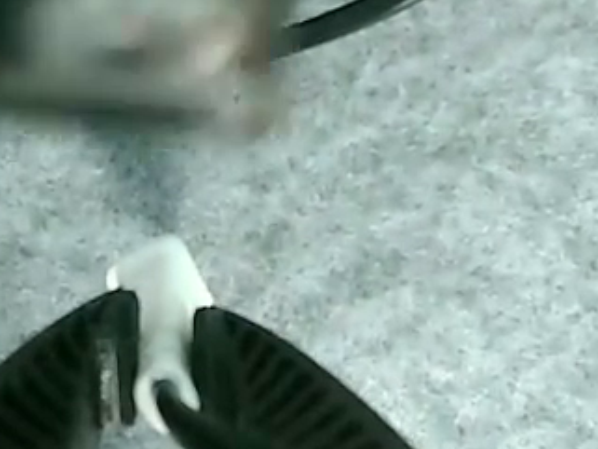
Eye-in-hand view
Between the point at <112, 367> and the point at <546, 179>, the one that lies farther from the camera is the point at <546, 179>.
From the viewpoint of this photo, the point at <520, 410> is 193 mm away.
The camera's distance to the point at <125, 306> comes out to 128 mm.
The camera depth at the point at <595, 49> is 172 mm.
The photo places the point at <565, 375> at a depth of 192 mm.
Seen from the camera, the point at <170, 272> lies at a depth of 169 mm.
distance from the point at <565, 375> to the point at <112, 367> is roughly 113 mm
